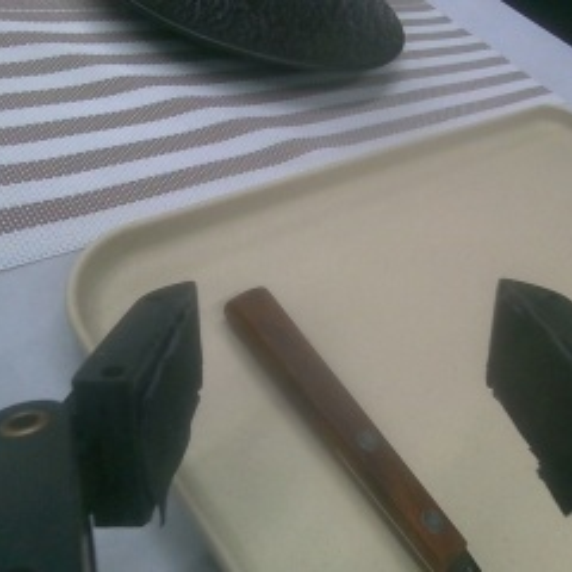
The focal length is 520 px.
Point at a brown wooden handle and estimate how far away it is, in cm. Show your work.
Location: (258, 318)
Endpoints: (337, 449), (371, 422)
Span in pixels = sqrt((371 - 337)^2 + (449 - 422)^2) = 43 px
True span ≈ 1.3 cm
Depth = focal length * true span / span in pixels = 520 * 1.3 / 43 = 15.7 cm
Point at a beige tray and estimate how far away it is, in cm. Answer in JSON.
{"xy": [382, 241], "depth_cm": 22.7}
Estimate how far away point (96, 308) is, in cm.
16.1
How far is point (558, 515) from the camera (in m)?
0.165
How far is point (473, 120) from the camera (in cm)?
34.4
